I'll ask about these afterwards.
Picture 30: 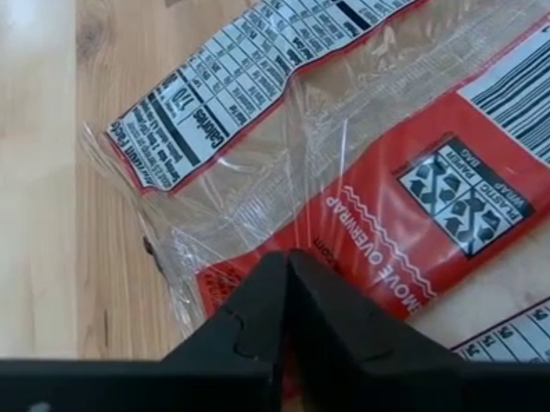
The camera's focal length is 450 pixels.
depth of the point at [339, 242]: 9.5 centimeters.
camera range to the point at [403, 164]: 9.6 centimeters.
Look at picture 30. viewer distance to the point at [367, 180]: 9.7 centimeters.
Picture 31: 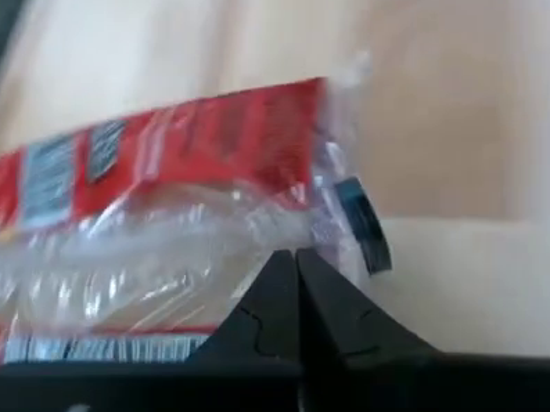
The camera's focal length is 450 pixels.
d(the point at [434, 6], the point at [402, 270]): 7.8 centimeters.
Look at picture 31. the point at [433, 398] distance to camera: 4.3 centimeters.
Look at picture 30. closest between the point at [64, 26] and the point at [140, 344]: The point at [140, 344].
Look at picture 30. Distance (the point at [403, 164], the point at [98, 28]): 11.6 centimeters.
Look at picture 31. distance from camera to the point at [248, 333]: 6.6 centimeters.
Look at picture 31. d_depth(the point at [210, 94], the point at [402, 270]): 4.4 centimeters.
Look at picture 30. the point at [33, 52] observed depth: 15.4 centimeters.
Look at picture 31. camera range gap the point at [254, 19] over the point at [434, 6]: 2.8 centimeters.
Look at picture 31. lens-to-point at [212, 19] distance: 16.9 centimeters.
